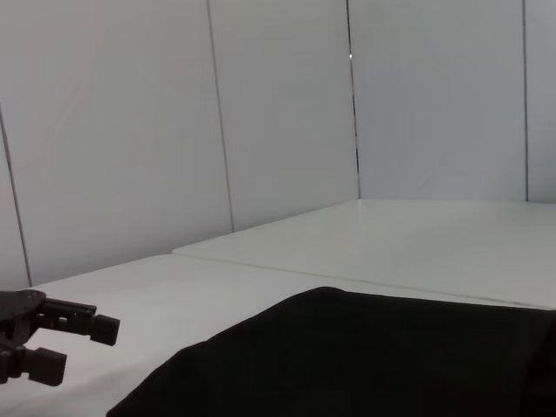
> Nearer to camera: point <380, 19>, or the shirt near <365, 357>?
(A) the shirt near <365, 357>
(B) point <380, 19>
(A)
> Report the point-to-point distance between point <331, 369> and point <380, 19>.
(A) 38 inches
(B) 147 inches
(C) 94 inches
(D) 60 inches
(A)
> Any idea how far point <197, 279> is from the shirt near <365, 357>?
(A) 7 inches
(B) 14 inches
(B)
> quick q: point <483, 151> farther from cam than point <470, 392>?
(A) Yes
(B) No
(A)
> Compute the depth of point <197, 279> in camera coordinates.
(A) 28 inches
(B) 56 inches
(A)
